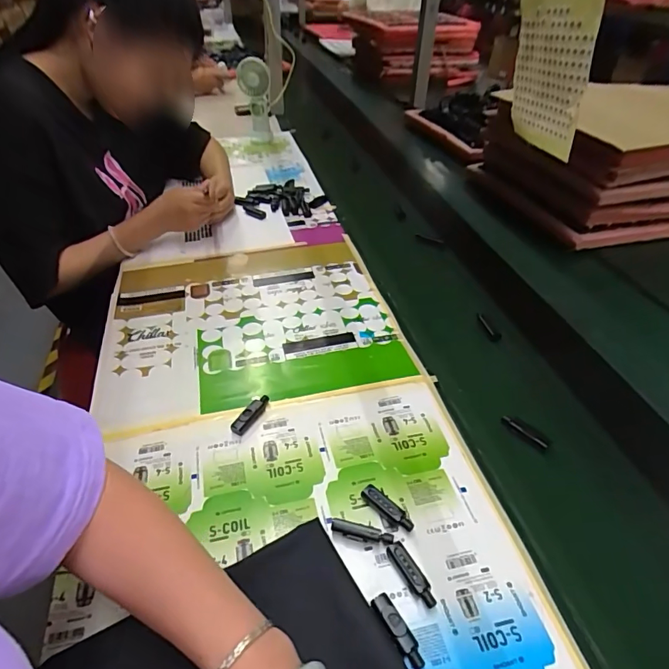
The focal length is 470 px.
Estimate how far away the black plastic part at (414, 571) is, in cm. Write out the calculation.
Opposite edges: (391, 543), (433, 607)
True span ≈ 6.5 cm
Apparent span = √((433 - 391)² + (607 - 543)²) = 77 px
Depth = focal length · true span / apparent span = 470 · 6.5 / 77 = 39.7 cm
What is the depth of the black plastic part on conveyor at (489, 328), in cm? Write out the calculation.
Opposite edges: (476, 314), (500, 340)
True span ≈ 5.0 cm
Apparent span = √((500 - 476)² + (340 - 314)²) = 35 px
Depth = focal length · true span / apparent span = 470 · 5.0 / 35 = 67.1 cm
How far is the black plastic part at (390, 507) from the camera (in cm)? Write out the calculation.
Opposite edges: (364, 488), (412, 530)
True span ≈ 6.0 cm
Apparent span = √((412 - 364)² + (530 - 488)²) = 64 px
Depth = focal length · true span / apparent span = 470 · 6.0 / 64 = 44.1 cm
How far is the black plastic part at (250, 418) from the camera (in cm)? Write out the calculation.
Opposite edges: (267, 395), (233, 433)
True span ≈ 5.8 cm
Apparent span = √((267 - 233)² + (433 - 395)²) = 51 px
Depth = focal length · true span / apparent span = 470 · 5.8 / 51 = 53.5 cm
